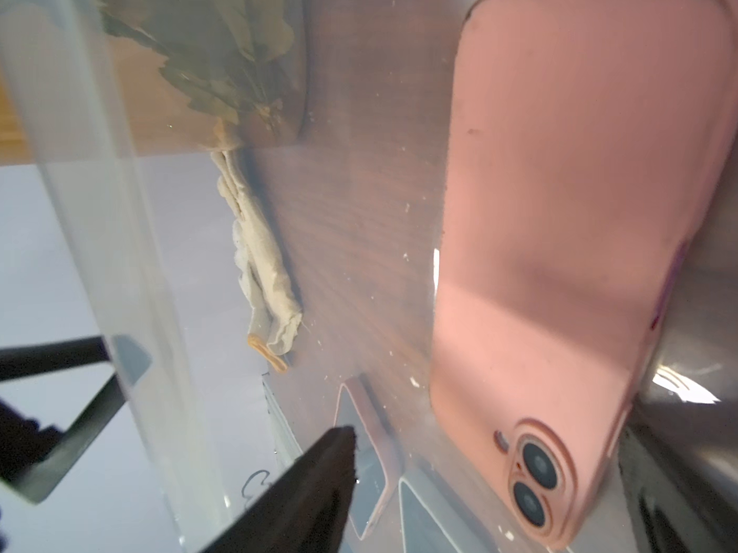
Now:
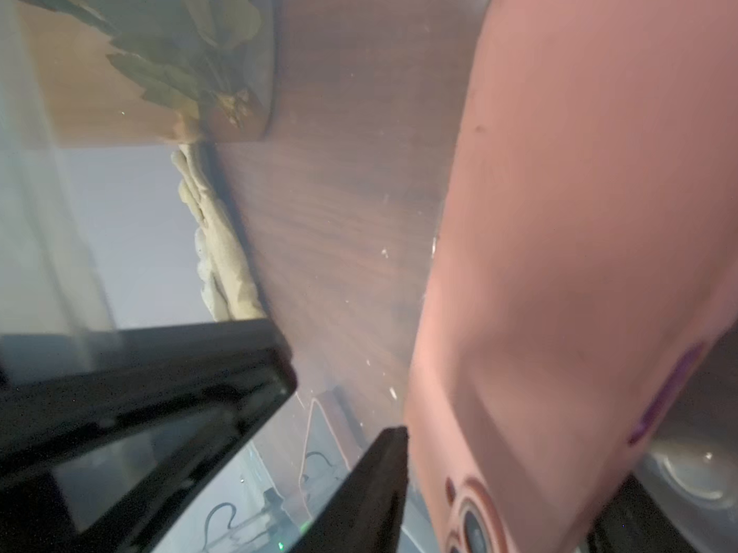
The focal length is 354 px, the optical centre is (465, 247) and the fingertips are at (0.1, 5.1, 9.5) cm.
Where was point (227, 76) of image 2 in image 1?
[264, 88]
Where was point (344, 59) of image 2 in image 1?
[365, 78]
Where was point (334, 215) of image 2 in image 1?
[359, 219]
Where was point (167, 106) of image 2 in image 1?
[210, 113]
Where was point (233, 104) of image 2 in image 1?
[269, 113]
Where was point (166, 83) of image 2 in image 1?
[210, 93]
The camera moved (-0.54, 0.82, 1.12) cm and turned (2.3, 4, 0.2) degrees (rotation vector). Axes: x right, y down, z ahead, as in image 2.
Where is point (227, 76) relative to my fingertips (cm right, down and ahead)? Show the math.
In image 1: (264, 88)
Lens distortion: small
Corrected for the turn = (264, 88) rotated by (-2.3, -4, -0.2) degrees = (233, 99)
Shift in y = 99 - 76 = 23 px
Pixels from centre = 99 - 247 = -148 px
Depth = (focal length × move down - pixels from centre × move ahead) / shift = (354 × 0.82 - (-148) × 1.12) / 23 = (290.28 - (-165.76)) / 23 = 456.04 / 23 = 19.8 cm
Right of the camera ≈ -13.4 cm
Down from the camera ≈ -8.9 cm
Offset = (right, down, depth) - fingertips = (-13.4, -8.9, 19.8) - (0.1, 5.1, 9.5) = (-13.5, -14.0, 10.3) cm
Would closing now pinch that exact spot? no
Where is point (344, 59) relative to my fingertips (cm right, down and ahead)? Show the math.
In image 1: (365, 78)
Lens distortion: small
Corrected for the turn = (365, 78) rotated by (-2.3, -4, -0.2) degrees = (339, 92)
Shift in y = 92 - 59 = 33 px
Pixels from centre = 92 - 247 = -155 px
Depth = (focal length × move down - pixels from centre × move ahead) / shift = (354 × 0.82 - (-155) × 1.12) / 33 = (290.28 - (-173.6)) / 33 = 463.88 / 33 = 14.1 cm
Right of the camera ≈ -4.9 cm
Down from the camera ≈ -7.0 cm
Offset = (right, down, depth) - fingertips = (-4.9, -7.0, 14.1) - (0.1, 5.1, 9.5) = (-5.0, -12.1, 4.6) cm
Would closing now pinch that exact spot? no
